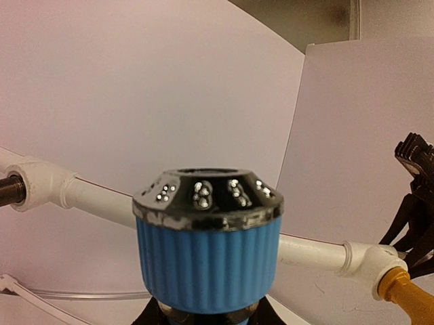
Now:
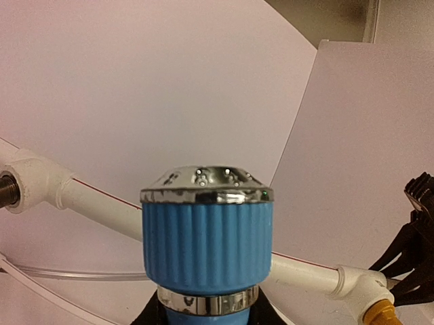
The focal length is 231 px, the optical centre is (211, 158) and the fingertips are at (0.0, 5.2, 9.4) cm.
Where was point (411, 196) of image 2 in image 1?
[402, 157]
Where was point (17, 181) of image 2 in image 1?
[24, 178]
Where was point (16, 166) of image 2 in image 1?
[22, 165]
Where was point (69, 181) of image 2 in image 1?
[72, 180]
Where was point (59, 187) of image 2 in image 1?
[63, 185]
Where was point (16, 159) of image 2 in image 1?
[22, 162]
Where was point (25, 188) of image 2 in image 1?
[30, 185]
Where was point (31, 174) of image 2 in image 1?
[36, 173]
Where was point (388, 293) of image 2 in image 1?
[399, 260]
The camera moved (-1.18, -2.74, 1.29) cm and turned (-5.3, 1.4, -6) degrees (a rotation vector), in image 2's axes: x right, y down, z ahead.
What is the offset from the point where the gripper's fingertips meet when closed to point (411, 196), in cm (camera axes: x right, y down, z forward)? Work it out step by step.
Same point in image 1: (402, 157)
Lens distortion: too large to triangulate
Depth by eye ≈ 14.0 cm
Right of the camera ≈ 16.6 cm
Down from the camera ≈ 3.1 cm
From the fingertips = (right, down, depth) - fingertips = (16.6, 3.1, 14.0) - (0.0, 5.2, 9.4) = (16.6, -2.1, 4.6) cm
Would closing now pinch that exact spot? no
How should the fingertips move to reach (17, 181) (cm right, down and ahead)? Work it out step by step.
Same point in image 1: (24, 178)
Lens distortion: too large to triangulate
Depth by eye ≈ 12.2 cm
Right of the camera ≈ -13.6 cm
Down from the camera ≈ 1.6 cm
From the fingertips = (right, down, depth) - fingertips = (-13.6, 1.6, 12.2) - (0.0, 5.2, 9.4) = (-13.6, -3.6, 2.8) cm
Would closing now pinch that exact spot? no
